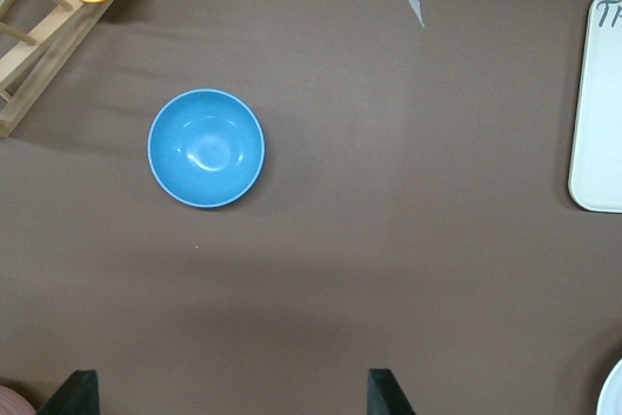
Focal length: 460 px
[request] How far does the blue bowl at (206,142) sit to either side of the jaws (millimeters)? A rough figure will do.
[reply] left by 60 millimeters
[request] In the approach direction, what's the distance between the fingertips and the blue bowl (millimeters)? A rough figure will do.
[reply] approx. 401 millimeters
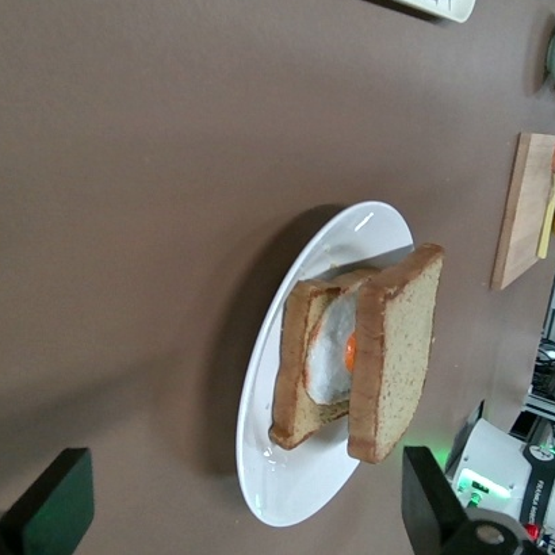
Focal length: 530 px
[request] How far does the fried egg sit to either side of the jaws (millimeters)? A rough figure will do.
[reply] right by 41 millimeters
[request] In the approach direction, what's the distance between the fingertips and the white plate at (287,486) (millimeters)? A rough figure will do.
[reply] approx. 175 millimeters
